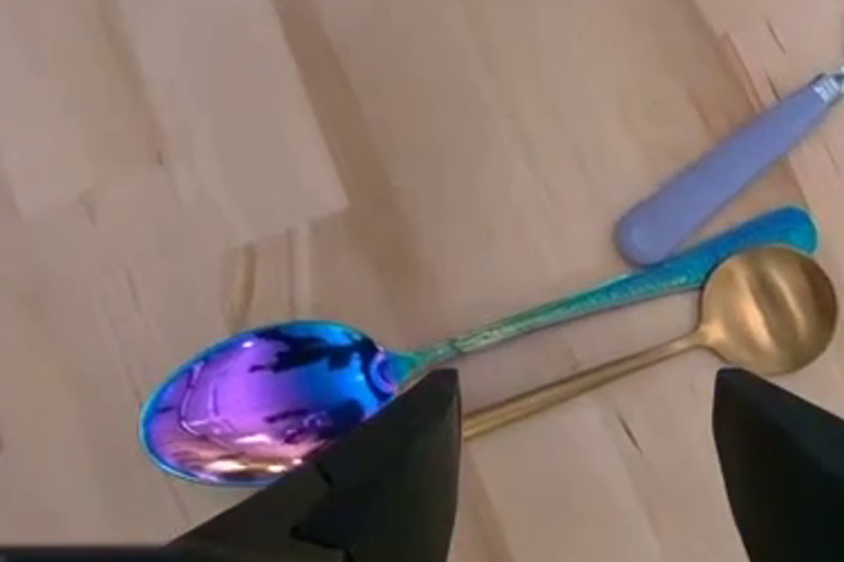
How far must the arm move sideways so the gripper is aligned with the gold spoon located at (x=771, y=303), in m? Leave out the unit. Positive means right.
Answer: 0.061
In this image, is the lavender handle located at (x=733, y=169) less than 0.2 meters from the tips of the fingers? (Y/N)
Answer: Y
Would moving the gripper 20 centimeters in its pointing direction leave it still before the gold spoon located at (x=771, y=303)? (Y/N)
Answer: N
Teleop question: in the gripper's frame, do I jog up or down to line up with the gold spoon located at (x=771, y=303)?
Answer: down
